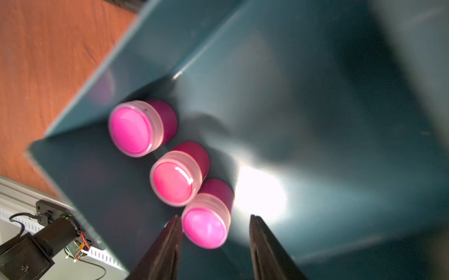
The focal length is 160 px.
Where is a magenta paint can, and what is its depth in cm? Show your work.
Location: (178, 173)
Edges: (165, 154), (197, 192)
Span in pixels = √((197 - 165)² + (192 - 154)²) = 50 px
True span ≈ 3.4 cm
Distance from the camera = focal length · true span / span in pixels = 160 · 3.4 / 50 = 10.9 cm
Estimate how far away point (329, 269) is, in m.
0.12
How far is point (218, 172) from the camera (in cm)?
14.0
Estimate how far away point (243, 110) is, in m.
0.12
